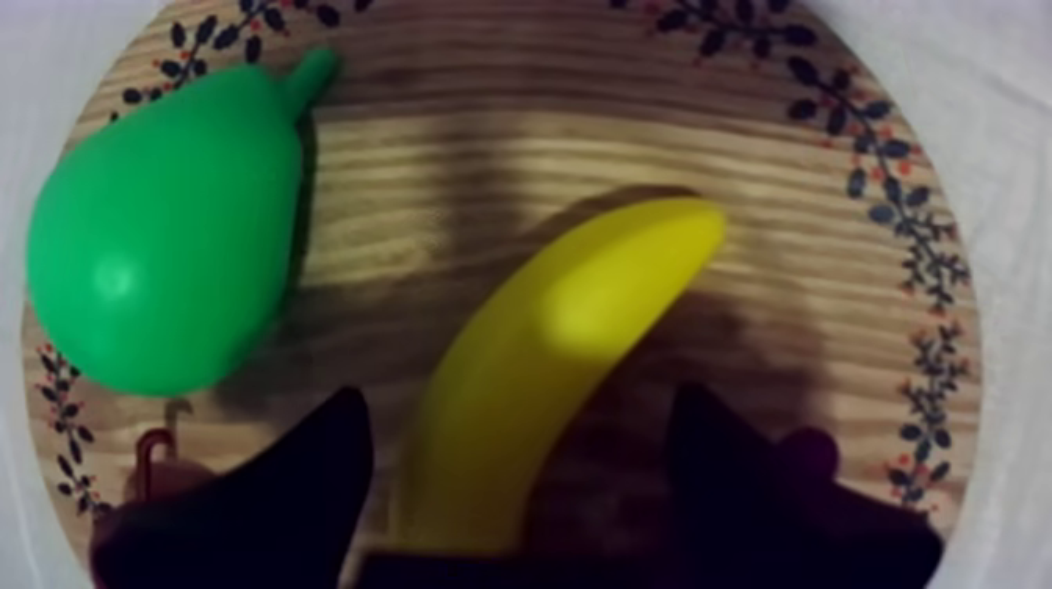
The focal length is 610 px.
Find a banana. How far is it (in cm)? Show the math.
Pixel: (564, 345)
Opposite edges: (472, 319), (586, 398)
Size in the image = √((586 - 472)² + (398 - 319)²) = 139 px
Physical size ≈ 2.8 cm
Depth = focal length × physical size / size in the image = 610 × 2.8 / 139 = 12.3 cm
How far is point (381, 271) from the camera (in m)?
0.150
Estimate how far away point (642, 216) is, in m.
0.125
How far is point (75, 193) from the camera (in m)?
0.095
